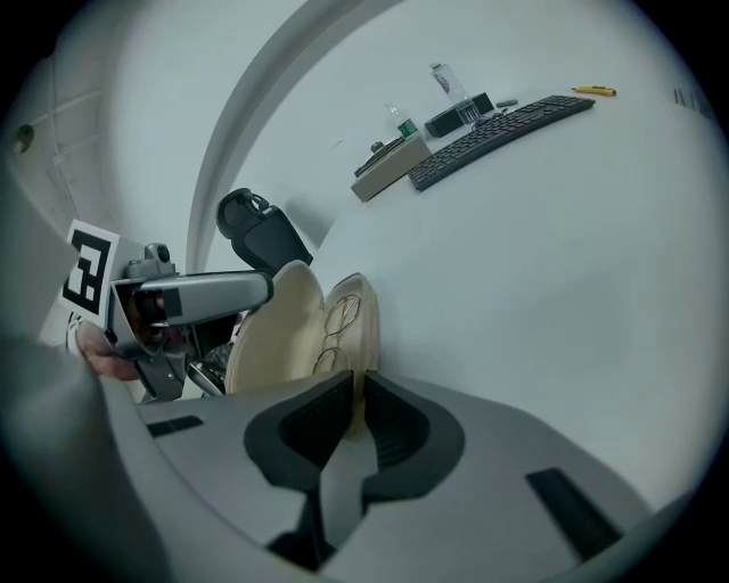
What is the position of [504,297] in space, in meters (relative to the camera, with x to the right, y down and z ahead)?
(0.090, 0.007, 0.094)

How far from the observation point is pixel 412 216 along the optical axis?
0.245 m

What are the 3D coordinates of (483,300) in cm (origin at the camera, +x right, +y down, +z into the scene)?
(8.0, 0.9, 10.4)

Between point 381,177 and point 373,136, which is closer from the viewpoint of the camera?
point 381,177

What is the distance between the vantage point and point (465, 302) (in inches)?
4.44

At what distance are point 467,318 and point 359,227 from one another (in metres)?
0.336

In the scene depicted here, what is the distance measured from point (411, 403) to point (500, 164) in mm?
296

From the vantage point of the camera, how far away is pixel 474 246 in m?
0.135

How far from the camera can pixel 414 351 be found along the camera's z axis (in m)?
0.118

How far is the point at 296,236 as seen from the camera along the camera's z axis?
36.83 inches

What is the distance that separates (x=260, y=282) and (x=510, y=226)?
211 millimetres

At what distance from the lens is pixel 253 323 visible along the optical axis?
130 millimetres

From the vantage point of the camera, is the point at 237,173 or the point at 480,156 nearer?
the point at 480,156

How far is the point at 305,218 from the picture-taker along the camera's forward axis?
95.6 cm

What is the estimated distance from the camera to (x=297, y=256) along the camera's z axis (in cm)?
86.1

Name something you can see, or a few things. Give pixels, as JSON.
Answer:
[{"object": "case", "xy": [289, 329]}]

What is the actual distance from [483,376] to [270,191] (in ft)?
3.758

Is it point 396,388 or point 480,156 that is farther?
point 480,156
